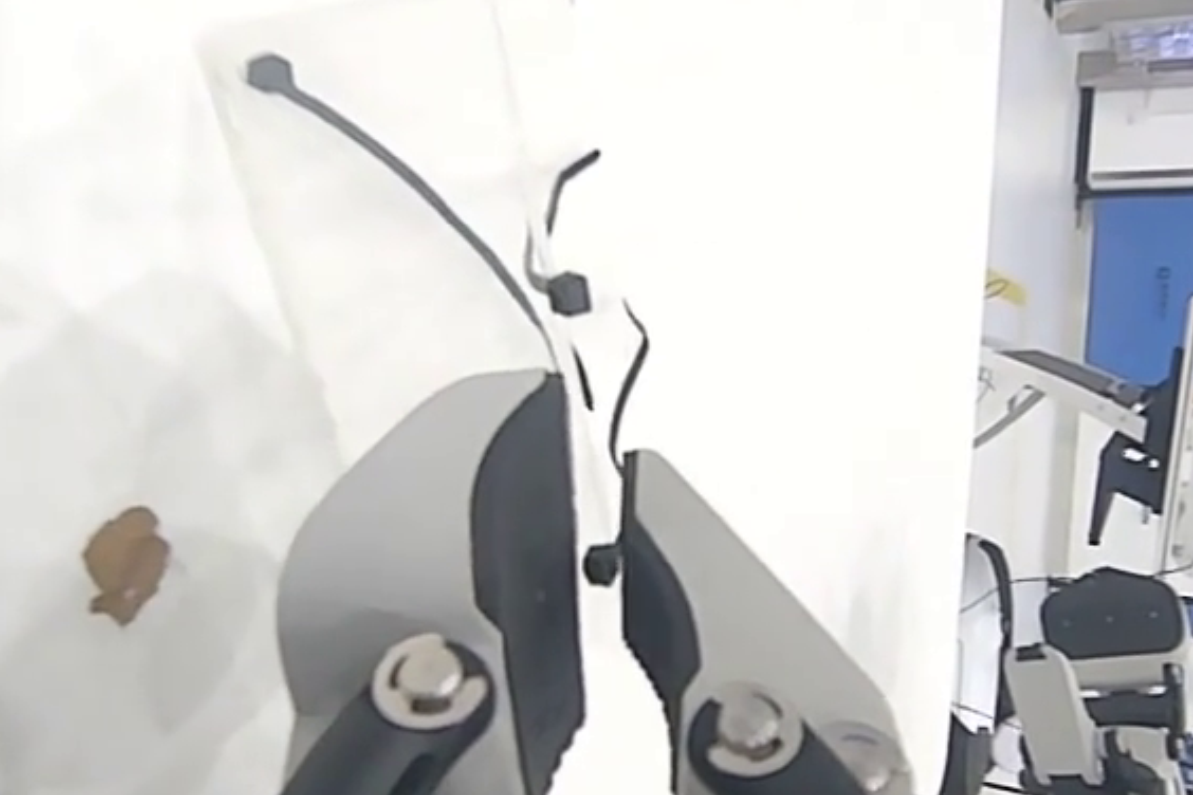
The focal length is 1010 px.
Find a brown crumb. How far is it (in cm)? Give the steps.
Position in the image: (125, 557)
Endpoints: (93, 609), (156, 516)
Size in pixels = √((156 − 93)² + (609 − 516)²) = 112 px
Real size ≈ 1.3 cm
Distance = focal length × real size ÷ size in pixels = 1010 × 1.3 ÷ 112 = 11.7 cm
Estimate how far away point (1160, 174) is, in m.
5.14
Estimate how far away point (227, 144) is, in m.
0.13
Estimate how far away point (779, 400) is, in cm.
32.3
